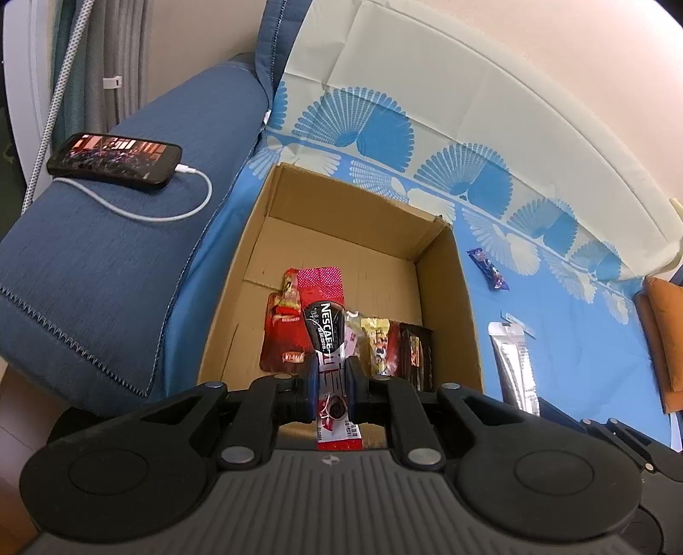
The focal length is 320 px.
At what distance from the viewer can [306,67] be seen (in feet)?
1.761

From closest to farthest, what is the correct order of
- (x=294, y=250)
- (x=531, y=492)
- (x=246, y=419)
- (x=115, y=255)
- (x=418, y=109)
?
(x=531, y=492) → (x=246, y=419) → (x=115, y=255) → (x=294, y=250) → (x=418, y=109)

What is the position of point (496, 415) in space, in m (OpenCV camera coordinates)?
(0.046, 0.037, 0.076)

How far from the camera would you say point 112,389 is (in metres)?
0.217

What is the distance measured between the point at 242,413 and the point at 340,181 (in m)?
0.402

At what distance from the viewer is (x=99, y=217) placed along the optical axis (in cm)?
23.7

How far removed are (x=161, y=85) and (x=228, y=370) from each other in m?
0.937

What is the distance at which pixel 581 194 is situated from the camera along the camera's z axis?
67.2 cm

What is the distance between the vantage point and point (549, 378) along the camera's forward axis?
1.694 feet

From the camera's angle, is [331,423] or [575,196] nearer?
[331,423]

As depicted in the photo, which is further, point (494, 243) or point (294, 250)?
point (494, 243)

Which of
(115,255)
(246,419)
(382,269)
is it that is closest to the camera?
(246,419)

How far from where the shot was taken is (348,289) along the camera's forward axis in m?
0.458

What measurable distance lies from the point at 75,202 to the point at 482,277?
0.693 m

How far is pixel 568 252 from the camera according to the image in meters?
0.794

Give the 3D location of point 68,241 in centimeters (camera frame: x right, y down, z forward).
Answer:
(-23.8, -3.9, 21.0)

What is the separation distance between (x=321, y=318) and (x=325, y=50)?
1.987 ft

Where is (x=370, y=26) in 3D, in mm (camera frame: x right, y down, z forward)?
(76, -525, 483)

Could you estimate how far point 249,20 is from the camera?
60.7 cm

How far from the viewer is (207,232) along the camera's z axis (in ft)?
1.504

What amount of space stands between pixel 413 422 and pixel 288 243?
1.365 ft

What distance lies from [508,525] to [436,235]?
1.578 feet

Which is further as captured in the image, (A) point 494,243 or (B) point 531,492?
(A) point 494,243
